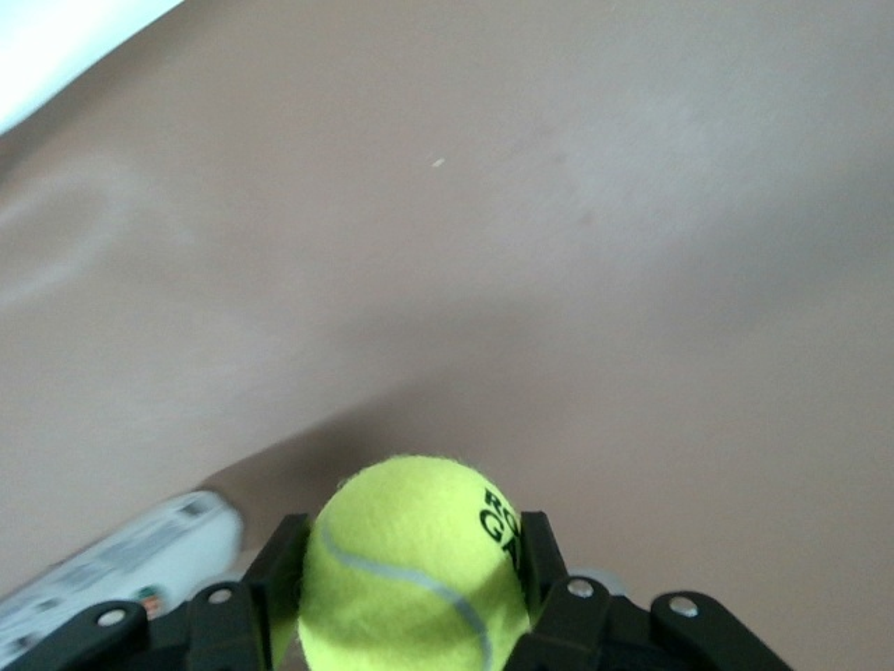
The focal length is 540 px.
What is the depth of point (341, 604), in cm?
12.2
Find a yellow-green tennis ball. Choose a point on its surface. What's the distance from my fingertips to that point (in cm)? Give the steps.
Where the fingertips would meet: at (414, 534), depth ≈ 16.4 cm
Yellow-green tennis ball: at (411, 586), depth ≈ 12.1 cm
Forward = object depth - fingertip depth = 12.1 - 16.4 = -4.3 cm
Right of the fingertips ≈ 0.2 cm
Down from the fingertips ≈ -0.4 cm
Straight-line distance = √(forward² + right² + down²) = √((-4.3)² + 0.2² + (-0.4)²) = 4.3 cm
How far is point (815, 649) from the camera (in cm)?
41.4
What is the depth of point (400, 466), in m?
0.15
